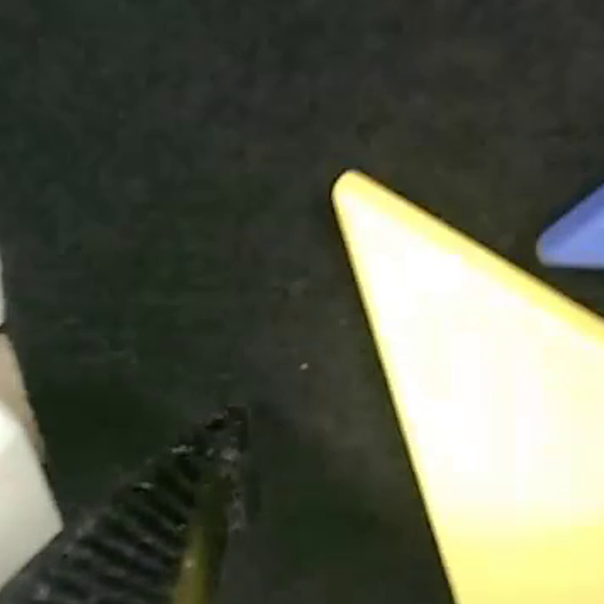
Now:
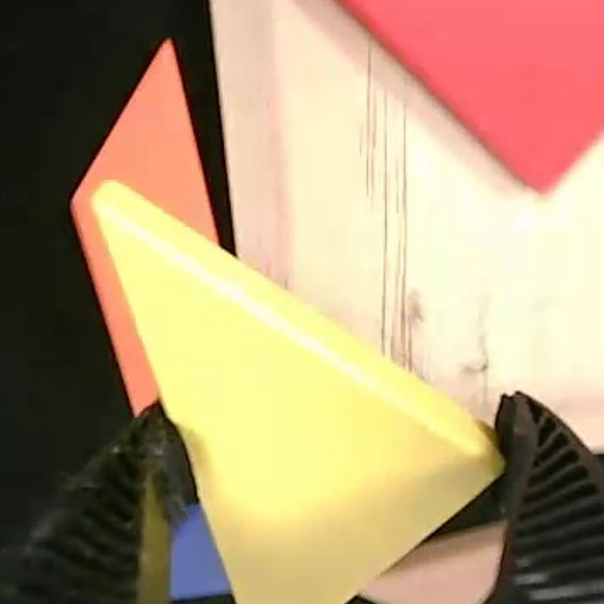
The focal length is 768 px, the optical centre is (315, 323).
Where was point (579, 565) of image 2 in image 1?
on the gripper
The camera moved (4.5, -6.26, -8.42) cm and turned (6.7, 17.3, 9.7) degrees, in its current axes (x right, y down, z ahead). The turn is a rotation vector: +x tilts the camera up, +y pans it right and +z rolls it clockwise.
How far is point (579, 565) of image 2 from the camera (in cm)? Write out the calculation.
Match in image 1: it moves with the camera, so can't triangulate
Depth: about 9.0 cm
